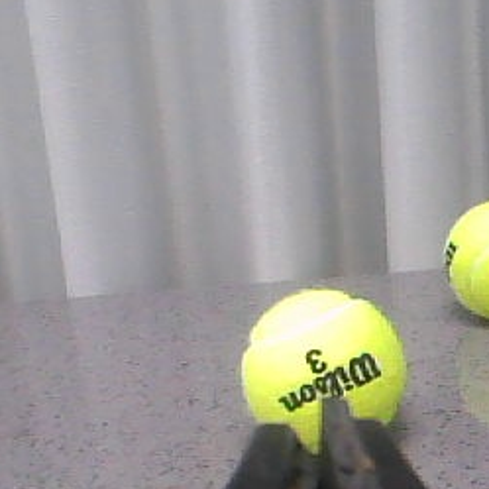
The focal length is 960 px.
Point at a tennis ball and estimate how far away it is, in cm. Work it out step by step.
Location: (323, 342)
Opposite edges: (245, 397), (396, 334)
Apparent span = √((396 − 245)² + (397 − 334)²) = 164 px
True span ≈ 6.6 cm
Depth = focal length × true span / apparent span = 960 × 6.6 / 164 = 38.6 cm
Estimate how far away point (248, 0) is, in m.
0.62
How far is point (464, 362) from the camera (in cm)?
48.7
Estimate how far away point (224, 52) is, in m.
0.64
